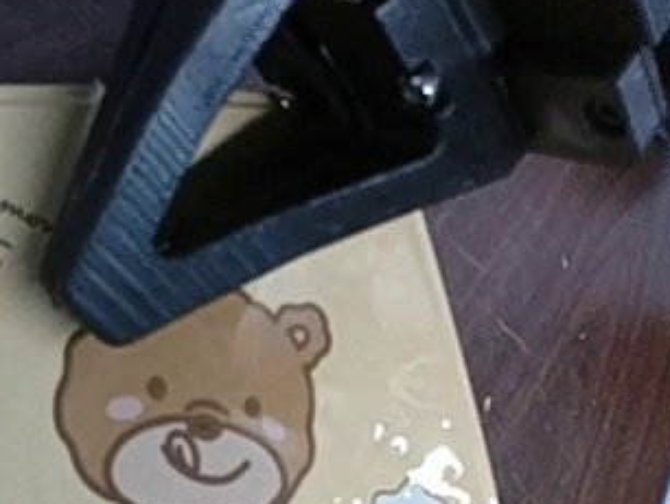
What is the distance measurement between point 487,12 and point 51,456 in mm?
97

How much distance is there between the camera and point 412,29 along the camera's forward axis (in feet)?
0.354

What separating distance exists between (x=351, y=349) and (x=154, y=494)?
0.052 meters

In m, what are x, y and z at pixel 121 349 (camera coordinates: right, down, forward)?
(-0.035, 0.015, 0.115)

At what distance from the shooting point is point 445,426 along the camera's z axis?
0.509ft

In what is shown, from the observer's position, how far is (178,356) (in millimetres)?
121

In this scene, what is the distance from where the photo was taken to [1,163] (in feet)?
0.362

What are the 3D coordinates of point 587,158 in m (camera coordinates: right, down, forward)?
(0.043, -0.017, 0.122)

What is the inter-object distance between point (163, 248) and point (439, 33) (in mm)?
53

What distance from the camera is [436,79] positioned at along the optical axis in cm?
11.4

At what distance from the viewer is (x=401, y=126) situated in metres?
0.123

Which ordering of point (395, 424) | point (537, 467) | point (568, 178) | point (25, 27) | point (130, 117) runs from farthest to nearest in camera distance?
point (568, 178) > point (537, 467) > point (25, 27) > point (395, 424) > point (130, 117)

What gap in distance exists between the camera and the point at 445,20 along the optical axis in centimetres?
11.0

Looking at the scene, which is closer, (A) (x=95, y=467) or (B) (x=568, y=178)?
(A) (x=95, y=467)

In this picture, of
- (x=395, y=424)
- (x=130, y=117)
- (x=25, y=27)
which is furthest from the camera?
(x=25, y=27)

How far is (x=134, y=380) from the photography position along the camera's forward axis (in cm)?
11.5

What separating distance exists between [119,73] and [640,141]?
82 mm

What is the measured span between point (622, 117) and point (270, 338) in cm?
7.3

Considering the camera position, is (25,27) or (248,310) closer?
(248,310)

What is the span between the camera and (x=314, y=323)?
142 millimetres

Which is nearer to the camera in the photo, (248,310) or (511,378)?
(248,310)

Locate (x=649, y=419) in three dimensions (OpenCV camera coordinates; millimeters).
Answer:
(148, 75, 318)

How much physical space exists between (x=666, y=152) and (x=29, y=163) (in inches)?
16.13
